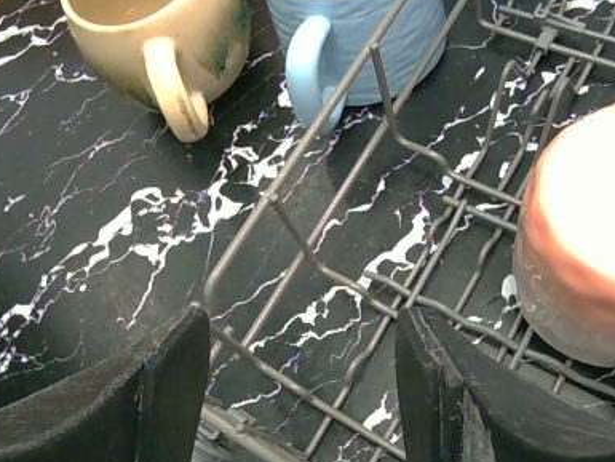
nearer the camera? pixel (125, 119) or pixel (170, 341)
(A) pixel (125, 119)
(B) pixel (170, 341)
B
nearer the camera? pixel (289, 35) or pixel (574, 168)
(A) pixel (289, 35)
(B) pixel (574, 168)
B
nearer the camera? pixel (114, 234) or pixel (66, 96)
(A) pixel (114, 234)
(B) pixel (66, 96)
A
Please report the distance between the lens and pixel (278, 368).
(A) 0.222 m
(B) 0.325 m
B
